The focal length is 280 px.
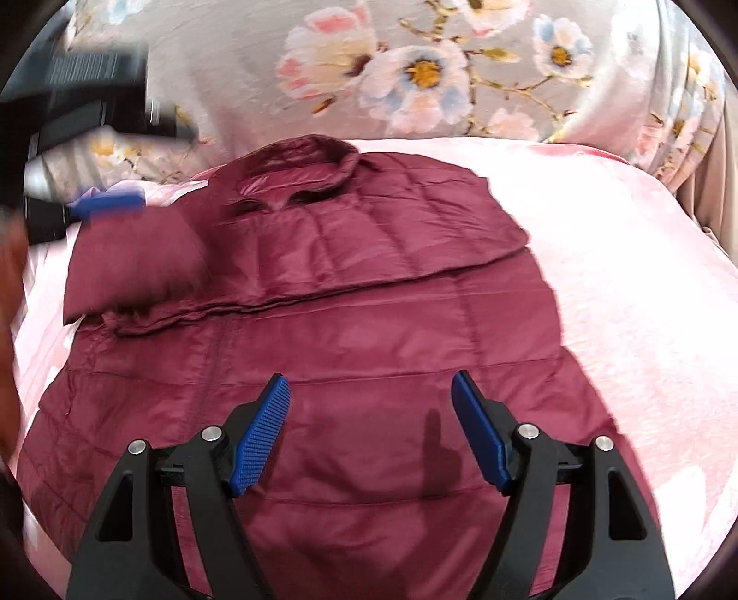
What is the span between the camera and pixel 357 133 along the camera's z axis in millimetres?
489

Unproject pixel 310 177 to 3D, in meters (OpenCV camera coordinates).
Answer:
(-0.084, -0.176, 0.375)

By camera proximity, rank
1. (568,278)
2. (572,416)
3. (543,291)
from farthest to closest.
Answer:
(568,278)
(543,291)
(572,416)

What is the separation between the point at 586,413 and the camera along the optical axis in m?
0.119

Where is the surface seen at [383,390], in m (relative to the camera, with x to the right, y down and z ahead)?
(0.008, 0.048, 0.148)

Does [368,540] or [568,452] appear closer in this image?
[568,452]

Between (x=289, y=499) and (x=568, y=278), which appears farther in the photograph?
(x=568, y=278)

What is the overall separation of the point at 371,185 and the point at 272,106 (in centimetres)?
29.9

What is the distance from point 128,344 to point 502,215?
373 millimetres

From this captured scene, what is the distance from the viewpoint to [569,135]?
41.7 centimetres

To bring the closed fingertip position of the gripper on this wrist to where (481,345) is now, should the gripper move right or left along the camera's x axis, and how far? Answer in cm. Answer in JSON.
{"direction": "right", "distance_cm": 6.9}

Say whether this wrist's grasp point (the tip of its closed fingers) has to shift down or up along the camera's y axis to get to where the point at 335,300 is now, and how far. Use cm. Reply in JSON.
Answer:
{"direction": "up", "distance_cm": 3.7}

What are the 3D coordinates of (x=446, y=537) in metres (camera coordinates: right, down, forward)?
(0.034, 0.103, 0.089)

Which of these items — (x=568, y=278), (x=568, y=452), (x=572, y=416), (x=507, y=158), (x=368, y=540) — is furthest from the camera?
(x=507, y=158)

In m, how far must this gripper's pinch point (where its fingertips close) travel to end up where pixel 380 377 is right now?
0.026

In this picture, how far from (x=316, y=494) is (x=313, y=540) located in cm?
2.4

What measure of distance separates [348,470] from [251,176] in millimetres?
431

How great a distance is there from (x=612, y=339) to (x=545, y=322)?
8.2cm

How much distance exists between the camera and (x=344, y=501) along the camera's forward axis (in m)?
0.104

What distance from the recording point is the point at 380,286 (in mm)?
209

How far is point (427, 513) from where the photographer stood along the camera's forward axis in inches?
3.86

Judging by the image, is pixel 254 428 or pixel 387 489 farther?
pixel 387 489

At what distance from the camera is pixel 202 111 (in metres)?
0.386

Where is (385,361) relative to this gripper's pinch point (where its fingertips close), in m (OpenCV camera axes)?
(0.009, -0.002, 0.033)

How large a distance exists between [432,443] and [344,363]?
0.225ft

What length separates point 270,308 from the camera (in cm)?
20.4

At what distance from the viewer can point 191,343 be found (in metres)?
0.185
